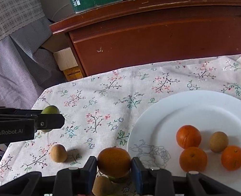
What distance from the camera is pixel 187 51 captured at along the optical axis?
37.2 cm

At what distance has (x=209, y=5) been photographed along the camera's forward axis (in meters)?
0.291

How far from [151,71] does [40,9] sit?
0.542 meters

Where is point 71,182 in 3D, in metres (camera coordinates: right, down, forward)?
(-0.023, 0.040, 0.076)

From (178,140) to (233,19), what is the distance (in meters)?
0.290

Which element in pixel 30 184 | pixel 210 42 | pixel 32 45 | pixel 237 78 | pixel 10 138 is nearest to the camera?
pixel 30 184

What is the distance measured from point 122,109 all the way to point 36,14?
538 millimetres

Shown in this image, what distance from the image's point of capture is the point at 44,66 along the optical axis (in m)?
0.576

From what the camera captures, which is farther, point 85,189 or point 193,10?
point 193,10

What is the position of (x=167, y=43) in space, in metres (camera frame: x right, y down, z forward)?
(0.102, -0.121, 0.369)

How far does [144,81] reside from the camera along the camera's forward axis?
37.0 cm

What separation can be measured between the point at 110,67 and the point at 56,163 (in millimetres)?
259

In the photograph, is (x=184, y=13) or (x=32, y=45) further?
(x=32, y=45)

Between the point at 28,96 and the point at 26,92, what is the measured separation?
0.059 ft

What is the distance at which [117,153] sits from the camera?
5.44 inches

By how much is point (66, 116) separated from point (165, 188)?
12.57 inches

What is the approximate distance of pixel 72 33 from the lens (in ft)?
1.274

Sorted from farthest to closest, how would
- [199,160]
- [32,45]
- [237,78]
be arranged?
[32,45] → [237,78] → [199,160]

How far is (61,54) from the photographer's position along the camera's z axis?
0.574m

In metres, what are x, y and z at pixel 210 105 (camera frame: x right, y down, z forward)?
(0.146, 0.009, 0.264)

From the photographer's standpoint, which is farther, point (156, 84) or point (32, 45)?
point (32, 45)

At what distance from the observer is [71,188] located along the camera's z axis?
0.228ft

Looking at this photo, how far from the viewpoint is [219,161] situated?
0.615ft
